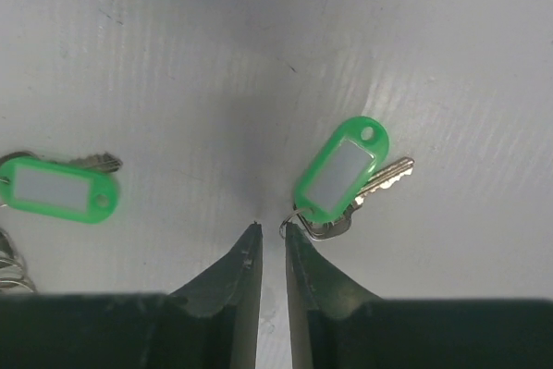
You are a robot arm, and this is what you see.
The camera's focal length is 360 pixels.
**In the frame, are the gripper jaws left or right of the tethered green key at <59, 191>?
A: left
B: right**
B: right

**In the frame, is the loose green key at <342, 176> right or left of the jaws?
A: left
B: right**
B: right

